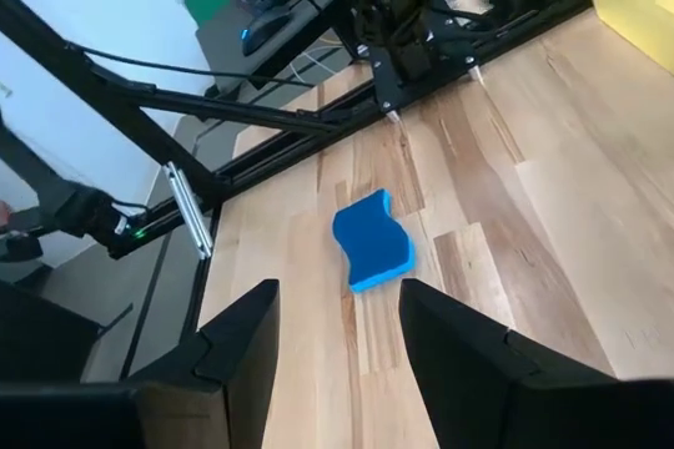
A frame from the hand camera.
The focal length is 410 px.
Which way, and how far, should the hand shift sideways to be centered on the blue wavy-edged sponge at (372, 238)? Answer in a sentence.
Laterally, the blue wavy-edged sponge at (372, 238) lies away from the gripper tips by 55 mm right.
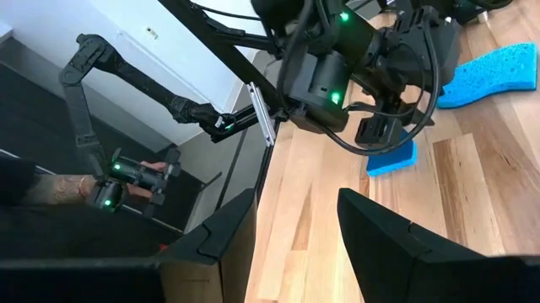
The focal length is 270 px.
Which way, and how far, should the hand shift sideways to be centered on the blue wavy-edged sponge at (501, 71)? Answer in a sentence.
Laterally, the blue wavy-edged sponge at (501, 71) lies away from the gripper tips by 263 mm right.
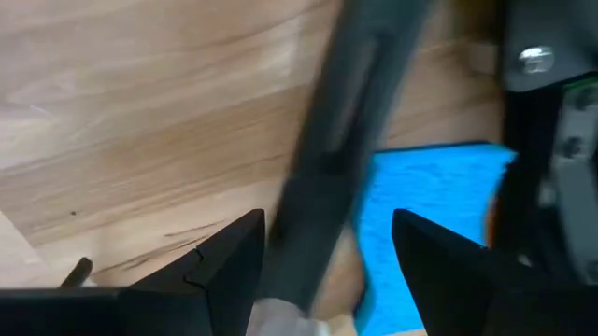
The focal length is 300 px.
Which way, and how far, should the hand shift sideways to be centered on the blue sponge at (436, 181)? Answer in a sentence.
Laterally, the blue sponge at (436, 181) lies away from the gripper tips by 53 mm right.
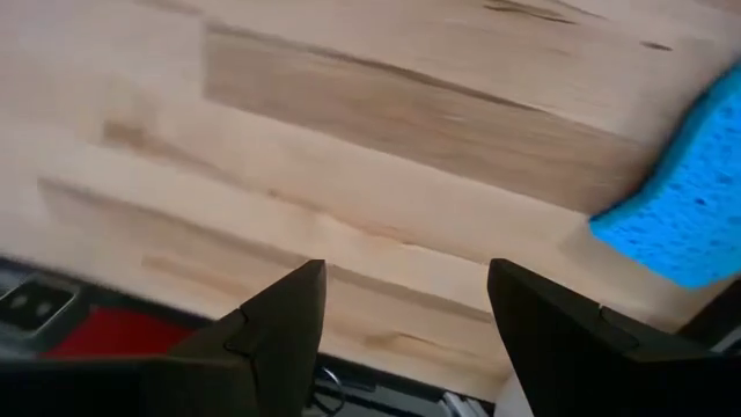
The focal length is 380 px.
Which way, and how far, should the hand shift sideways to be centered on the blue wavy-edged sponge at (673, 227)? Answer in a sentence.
Laterally, the blue wavy-edged sponge at (673, 227) lies away from the gripper tips by 128 mm right.
